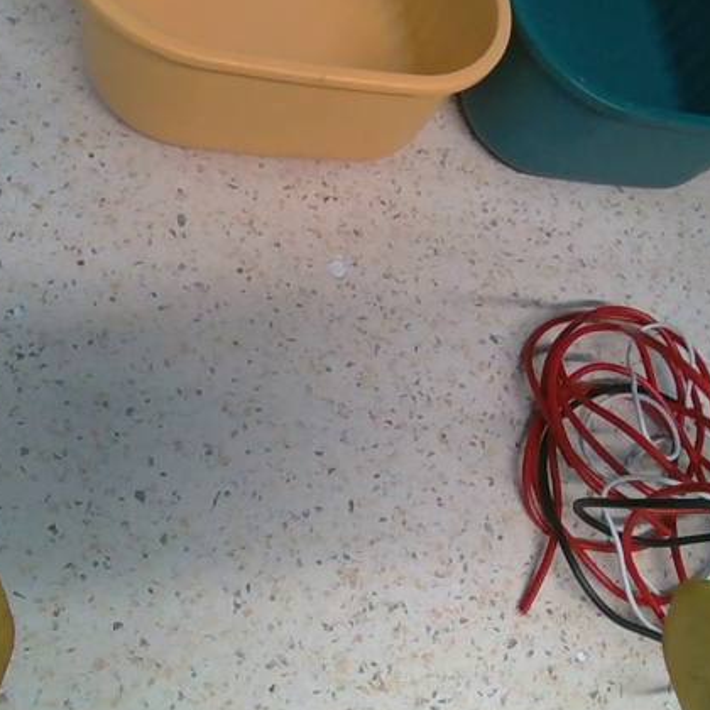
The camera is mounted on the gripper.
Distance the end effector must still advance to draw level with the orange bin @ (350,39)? 27.3 centimeters
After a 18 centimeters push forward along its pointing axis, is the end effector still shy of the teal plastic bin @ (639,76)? Yes
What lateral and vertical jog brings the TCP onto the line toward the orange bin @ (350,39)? 0.5 centimeters right; 7.2 centimeters up
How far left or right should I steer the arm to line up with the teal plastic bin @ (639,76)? 16.6 centimeters right
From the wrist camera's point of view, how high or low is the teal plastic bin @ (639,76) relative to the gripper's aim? 5.5 centimeters up
